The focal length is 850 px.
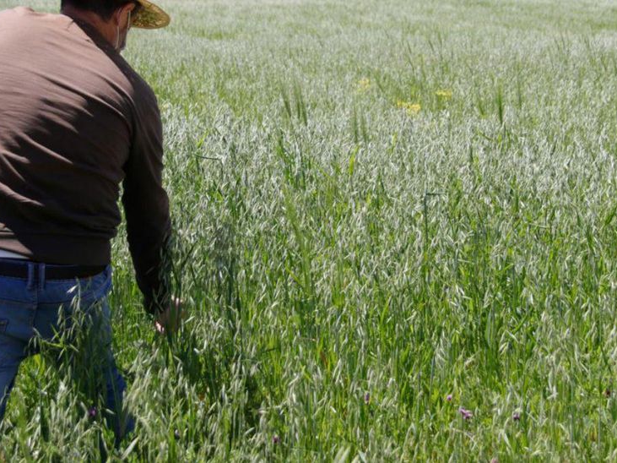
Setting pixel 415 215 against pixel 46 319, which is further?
pixel 415 215

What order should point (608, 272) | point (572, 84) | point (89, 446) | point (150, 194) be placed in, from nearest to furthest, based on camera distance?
point (89, 446), point (150, 194), point (608, 272), point (572, 84)

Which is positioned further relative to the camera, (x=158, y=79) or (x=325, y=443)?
(x=158, y=79)

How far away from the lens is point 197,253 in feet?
8.65

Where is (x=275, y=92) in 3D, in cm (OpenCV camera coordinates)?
(-26, -110, 675)

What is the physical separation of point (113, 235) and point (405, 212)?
1259mm

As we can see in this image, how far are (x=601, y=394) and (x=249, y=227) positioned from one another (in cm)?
145

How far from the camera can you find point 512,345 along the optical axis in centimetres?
253

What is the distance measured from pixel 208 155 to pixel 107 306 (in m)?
1.85

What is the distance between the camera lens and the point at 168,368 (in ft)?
6.77

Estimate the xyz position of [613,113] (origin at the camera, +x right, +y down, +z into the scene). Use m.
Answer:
(2.00, -0.78, 5.50)

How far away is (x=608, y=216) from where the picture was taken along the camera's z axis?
2.97 metres

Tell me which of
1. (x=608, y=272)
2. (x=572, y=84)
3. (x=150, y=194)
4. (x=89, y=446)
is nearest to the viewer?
(x=89, y=446)

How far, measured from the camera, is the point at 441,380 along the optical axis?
2.19 metres

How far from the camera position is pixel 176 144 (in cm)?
431

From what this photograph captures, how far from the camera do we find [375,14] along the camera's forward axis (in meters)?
16.3

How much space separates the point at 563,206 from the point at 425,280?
0.84 metres

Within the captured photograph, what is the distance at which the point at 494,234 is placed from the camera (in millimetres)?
3043

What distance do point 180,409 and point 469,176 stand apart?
194 cm

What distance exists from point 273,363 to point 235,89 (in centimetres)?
494

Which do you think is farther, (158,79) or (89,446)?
(158,79)

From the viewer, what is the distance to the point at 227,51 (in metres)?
9.71

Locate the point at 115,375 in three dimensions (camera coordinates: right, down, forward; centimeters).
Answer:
(-49, 37, 221)
